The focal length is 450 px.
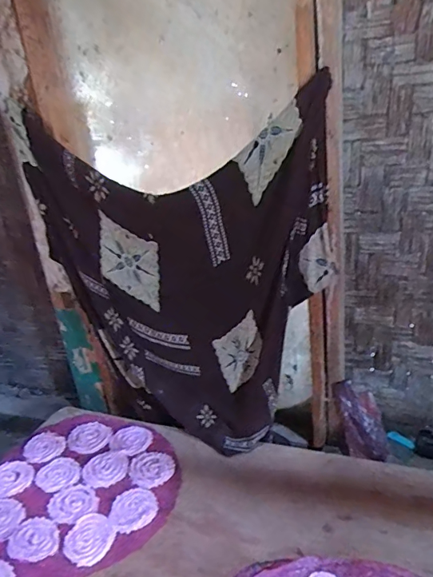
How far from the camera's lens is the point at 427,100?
0.676 m

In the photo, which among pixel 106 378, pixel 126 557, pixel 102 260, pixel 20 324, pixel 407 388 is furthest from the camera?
pixel 20 324

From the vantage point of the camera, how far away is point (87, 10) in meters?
0.788

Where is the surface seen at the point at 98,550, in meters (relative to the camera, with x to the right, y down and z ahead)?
(-0.171, 0.379, 0.654)

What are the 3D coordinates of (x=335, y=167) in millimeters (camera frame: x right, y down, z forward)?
(177, -179, 669)

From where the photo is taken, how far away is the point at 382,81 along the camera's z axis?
68.5 cm

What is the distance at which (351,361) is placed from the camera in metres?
0.911

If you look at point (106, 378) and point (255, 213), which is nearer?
point (255, 213)

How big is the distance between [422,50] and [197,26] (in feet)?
1.122

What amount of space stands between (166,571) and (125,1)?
2.849ft

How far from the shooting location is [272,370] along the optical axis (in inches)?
30.48

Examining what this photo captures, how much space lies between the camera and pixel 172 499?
731 millimetres

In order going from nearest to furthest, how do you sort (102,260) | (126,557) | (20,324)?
(126,557), (102,260), (20,324)

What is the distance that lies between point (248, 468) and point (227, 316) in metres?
0.264

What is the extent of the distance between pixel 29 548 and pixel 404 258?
755 mm

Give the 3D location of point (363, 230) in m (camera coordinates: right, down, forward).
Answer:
(0.258, -0.102, 0.792)

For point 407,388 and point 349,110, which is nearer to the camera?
point 349,110

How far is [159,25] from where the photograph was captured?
0.739 meters

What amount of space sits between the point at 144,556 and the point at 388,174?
2.282ft

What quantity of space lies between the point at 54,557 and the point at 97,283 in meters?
0.439

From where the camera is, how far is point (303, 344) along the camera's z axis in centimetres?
89.3

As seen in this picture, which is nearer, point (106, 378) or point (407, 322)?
point (407, 322)

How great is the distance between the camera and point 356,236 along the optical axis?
2.622 feet
